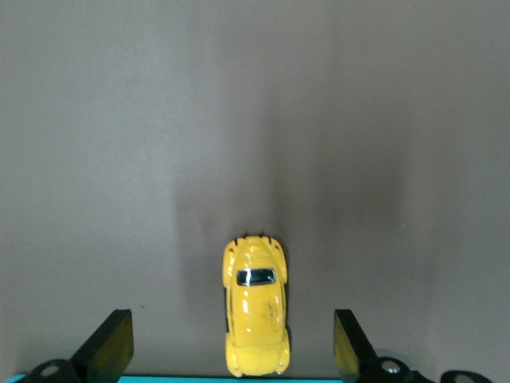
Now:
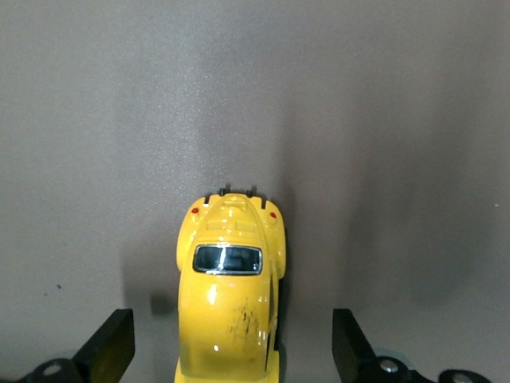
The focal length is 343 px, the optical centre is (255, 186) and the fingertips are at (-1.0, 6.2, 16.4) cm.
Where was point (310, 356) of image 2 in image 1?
[305, 330]
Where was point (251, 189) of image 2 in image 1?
[261, 231]
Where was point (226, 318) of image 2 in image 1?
[259, 309]
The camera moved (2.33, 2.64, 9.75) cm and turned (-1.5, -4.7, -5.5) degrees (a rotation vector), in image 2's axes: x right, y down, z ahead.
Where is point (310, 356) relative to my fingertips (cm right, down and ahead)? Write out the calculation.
Match in image 1: (305, 330)
Lens distortion: small
Without the rotation = (305, 330) rotated by (1.5, 4.7, 5.5) degrees = (320, 327)
Shift in y = 327 - 356 = -29 px
Pixels from centre = 327 - 186 = 141 px
Depth = (focal length * move down - pixels from centre * move ahead) / shift = (343 * 2.64 - 141 * 9.75) / (-29) = (905.52 - 1374.75) / (-29) = -469.23 / (-29) = 16.2 cm
Right of the camera = (x - centre x) * depth / focal length = (310 - 255) * 16.2 / 343 = 2.6 cm
Down from the camera = (y - centre y) * depth / focal length = (356 - 186) * 16.2 / 343 = 8.0 cm
From the fingertips = (right, down, depth) - fingertips = (2.6, 8.0, 16.2) - (-1.0, 6.2, 16.4) = (3.6, 1.8, -0.2) cm
Would closing now pinch that exact spot? maybe
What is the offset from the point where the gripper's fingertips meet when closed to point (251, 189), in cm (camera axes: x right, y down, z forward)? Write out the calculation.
Match in image 1: (261, 231)
Lens distortion: small
Without the rotation = (261, 231) rotated by (1.5, 4.7, 5.5) degrees = (285, 224)
Shift in y = 224 - 189 = 35 px
Pixels from centre = 224 - 186 = 38 px
Depth = (focal length * move down - pixels from centre * move ahead) / shift = (343 * 2.64 - 38 * 9.75) / 35 = (905.52 - 370.5) / 35 = 535.02 / 35 = 15.3 cm
Right of the camera = (x - centre x) * depth / focal length = (251 - 255) * 15.3 / 343 = -0.2 cm
Down from the camera = (y - centre y) * depth / focal length = (189 - 186) * 15.3 / 343 = 0.1 cm
From the fingertips = (right, down, depth) - fingertips = (-0.2, 0.1, 15.3) - (-1.0, 6.2, 16.4) = (0.8, -6.1, -1.1) cm
Would closing now pinch that exact spot? no
